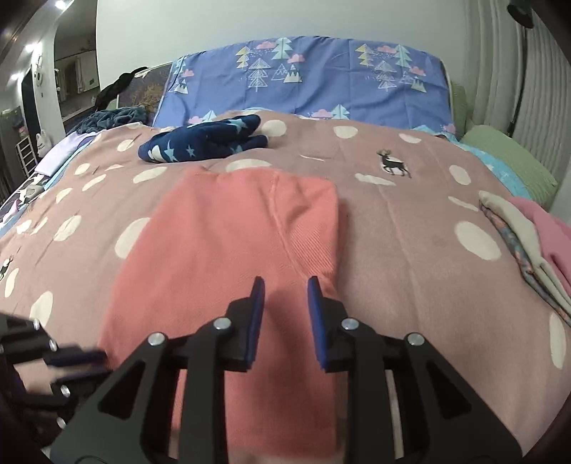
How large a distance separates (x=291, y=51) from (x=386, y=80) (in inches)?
18.08

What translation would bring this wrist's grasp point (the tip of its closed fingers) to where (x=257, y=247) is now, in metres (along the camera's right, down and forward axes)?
(-0.024, -0.020, 0.044)

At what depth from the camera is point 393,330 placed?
0.397 ft

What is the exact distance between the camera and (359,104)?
0.80m

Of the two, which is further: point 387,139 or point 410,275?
point 387,139

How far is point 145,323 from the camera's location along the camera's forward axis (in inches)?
4.77

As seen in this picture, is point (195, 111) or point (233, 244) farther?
point (195, 111)

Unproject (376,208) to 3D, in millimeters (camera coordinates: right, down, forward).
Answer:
(99, -20, 225)

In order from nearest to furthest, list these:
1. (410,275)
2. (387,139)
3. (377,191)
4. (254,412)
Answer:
(254,412)
(410,275)
(377,191)
(387,139)

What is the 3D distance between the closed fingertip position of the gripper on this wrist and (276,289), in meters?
0.02

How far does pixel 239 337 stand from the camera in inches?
2.79

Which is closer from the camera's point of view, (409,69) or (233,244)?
(233,244)

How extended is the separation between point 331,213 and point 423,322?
12.0cm

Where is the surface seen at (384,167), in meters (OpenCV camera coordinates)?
(0.222, -0.132, 0.446)

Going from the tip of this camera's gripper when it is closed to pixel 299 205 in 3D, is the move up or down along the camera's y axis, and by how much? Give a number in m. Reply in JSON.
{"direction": "up", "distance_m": 0.056}

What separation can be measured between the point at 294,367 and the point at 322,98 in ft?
3.18

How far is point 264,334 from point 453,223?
8.98 inches

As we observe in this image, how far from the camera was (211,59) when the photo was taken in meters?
0.85

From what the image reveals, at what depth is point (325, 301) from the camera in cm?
9.4

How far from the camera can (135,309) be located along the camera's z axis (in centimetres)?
12.8

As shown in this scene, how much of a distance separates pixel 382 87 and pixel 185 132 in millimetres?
843

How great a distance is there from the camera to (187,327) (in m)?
0.12

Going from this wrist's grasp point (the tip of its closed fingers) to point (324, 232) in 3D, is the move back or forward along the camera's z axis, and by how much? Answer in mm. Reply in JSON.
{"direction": "forward", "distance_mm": 44}

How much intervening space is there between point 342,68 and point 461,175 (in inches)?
28.16

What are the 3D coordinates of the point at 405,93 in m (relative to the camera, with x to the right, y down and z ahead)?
(0.531, -0.593, 0.737)

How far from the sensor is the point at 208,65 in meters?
0.86

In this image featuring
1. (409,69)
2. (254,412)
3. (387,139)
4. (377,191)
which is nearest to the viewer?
(254,412)
